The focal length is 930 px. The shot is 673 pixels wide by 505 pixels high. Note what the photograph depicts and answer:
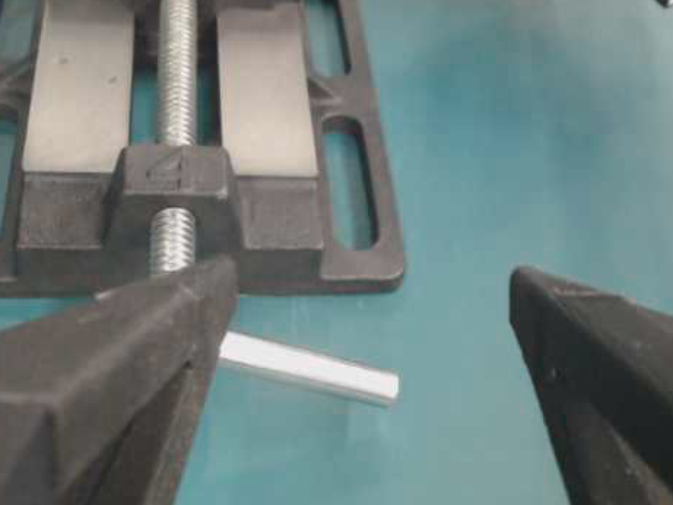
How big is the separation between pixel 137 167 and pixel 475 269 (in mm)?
139

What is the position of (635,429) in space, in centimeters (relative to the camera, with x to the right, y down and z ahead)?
(3.5, 2.1, 10.8)

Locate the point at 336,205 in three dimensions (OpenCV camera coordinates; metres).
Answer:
(0.000, -0.019, 0.369)

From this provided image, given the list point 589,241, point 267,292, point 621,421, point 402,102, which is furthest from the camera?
point 402,102

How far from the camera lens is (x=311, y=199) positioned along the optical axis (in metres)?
0.331

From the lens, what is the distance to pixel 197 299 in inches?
5.52

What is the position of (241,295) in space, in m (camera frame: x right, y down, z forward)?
(-0.034, 0.015, 0.336)

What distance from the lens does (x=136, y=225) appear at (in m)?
0.297

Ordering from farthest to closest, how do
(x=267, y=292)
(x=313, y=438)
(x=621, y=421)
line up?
(x=267, y=292) > (x=313, y=438) > (x=621, y=421)

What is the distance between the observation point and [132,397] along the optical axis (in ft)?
0.377

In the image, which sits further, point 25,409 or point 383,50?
point 383,50

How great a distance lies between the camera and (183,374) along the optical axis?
145mm

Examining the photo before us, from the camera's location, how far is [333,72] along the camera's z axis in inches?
16.42

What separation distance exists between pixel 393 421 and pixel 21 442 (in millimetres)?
236

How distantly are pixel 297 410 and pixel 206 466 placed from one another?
35mm

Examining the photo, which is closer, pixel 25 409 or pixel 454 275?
pixel 25 409

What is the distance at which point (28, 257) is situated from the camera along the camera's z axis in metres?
0.304

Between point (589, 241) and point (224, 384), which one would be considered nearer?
point (224, 384)

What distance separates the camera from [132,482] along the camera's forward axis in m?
0.128

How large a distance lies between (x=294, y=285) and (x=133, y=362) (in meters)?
0.219

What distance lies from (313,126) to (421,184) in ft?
0.166

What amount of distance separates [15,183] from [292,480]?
0.150 m

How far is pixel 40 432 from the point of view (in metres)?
0.093
